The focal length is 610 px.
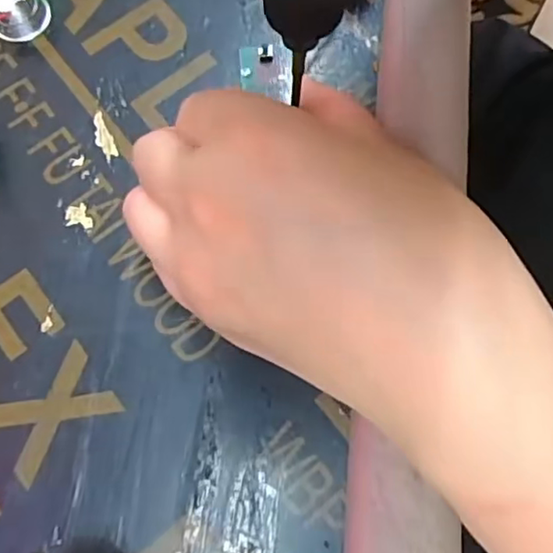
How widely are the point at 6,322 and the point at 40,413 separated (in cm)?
3.2

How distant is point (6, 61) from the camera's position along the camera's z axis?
0.23m

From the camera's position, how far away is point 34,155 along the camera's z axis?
0.22m

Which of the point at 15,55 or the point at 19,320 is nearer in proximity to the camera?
the point at 19,320

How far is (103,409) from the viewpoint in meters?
0.20

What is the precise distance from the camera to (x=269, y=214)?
0.468 feet

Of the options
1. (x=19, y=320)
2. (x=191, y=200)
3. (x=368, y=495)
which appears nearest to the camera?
(x=191, y=200)

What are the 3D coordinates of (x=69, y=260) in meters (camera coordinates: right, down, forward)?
(-0.070, -0.006, 0.210)

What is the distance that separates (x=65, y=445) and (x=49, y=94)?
124 millimetres

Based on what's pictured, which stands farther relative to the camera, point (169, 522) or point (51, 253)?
point (51, 253)

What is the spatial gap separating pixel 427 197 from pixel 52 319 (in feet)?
0.42

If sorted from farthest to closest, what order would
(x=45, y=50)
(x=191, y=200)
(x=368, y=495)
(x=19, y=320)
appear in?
(x=45, y=50)
(x=19, y=320)
(x=368, y=495)
(x=191, y=200)

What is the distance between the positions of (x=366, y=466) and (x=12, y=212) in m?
0.14

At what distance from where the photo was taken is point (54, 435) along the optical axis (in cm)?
19.7

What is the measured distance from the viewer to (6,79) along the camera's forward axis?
22.6 cm

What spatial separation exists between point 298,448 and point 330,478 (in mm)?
13

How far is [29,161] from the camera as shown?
218 millimetres

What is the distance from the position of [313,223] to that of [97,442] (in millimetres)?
105

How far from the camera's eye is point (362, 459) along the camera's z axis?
0.621 feet

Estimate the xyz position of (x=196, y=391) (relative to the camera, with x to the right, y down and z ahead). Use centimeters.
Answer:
(-2.5, 3.6, 19.9)

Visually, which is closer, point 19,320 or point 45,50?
point 19,320

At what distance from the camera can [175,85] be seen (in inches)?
8.84

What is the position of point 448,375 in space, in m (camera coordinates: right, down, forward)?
(0.041, 0.023, 0.146)
